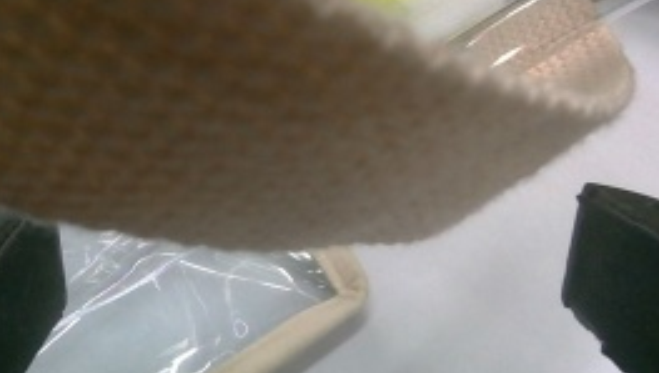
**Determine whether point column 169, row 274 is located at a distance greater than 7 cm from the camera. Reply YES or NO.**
YES

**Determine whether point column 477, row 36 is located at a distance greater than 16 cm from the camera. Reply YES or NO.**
NO

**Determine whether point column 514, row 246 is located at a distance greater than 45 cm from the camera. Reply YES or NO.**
NO

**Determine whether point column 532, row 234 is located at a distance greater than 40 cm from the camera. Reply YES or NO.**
NO

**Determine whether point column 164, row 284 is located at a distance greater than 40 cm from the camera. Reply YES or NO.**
NO

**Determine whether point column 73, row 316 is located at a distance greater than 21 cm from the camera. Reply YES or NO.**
NO

